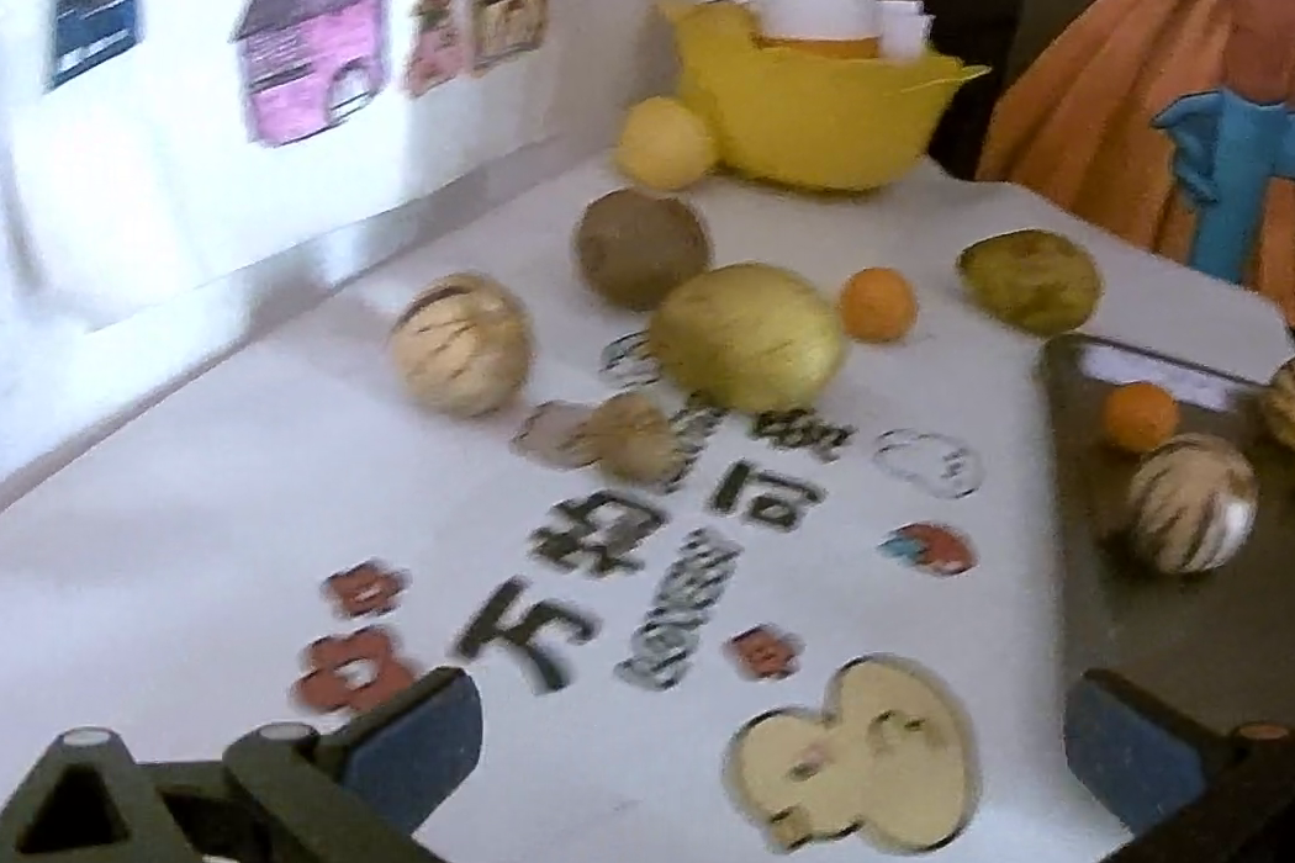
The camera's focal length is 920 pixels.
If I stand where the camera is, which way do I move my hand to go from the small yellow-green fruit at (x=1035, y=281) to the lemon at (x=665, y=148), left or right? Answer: left
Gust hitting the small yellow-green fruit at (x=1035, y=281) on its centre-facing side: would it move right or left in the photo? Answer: right
